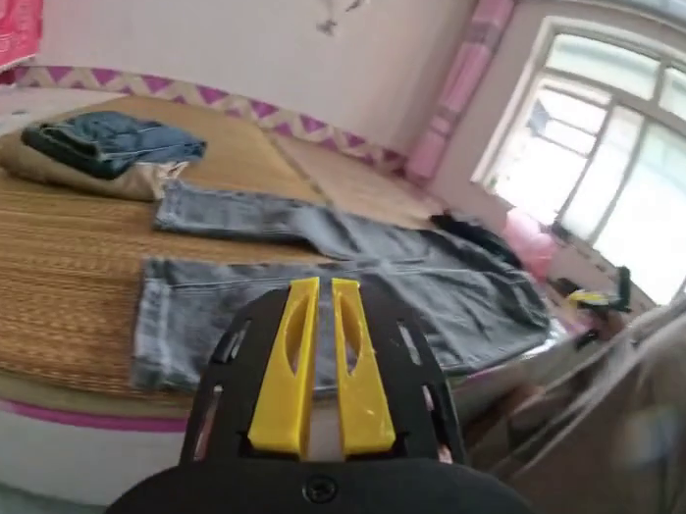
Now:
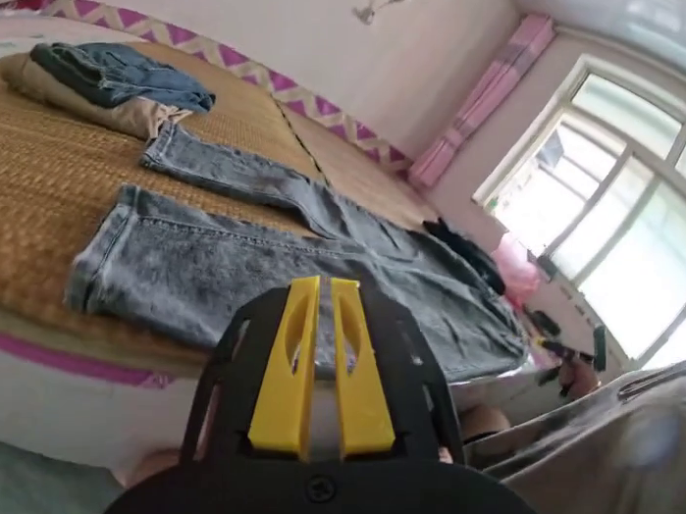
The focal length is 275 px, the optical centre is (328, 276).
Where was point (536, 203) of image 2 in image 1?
[535, 172]
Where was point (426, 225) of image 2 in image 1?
[433, 219]
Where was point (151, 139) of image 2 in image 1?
[158, 201]
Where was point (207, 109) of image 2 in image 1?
[201, 156]
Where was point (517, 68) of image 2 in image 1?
[487, 44]
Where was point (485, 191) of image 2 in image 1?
[483, 171]
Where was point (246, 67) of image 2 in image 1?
[227, 101]
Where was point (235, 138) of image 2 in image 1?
[234, 180]
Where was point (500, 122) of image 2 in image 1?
[482, 100]
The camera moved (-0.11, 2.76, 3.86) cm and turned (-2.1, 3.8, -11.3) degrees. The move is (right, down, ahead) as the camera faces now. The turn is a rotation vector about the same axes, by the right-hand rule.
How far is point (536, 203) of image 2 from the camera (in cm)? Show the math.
In image 1: (535, 172)
Lens distortion: too large to triangulate
Depth by eye ≈ 250.7 cm
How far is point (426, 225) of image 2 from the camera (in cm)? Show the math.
In image 1: (433, 219)
Lens distortion: small
Corrected for the turn = (433, 219) rotated by (2.1, -3.8, 11.3) degrees = (423, 230)
Disparity in y = 230 − 225 = 5 px, too small to triangulate
Depth by eye ≈ 164.6 cm
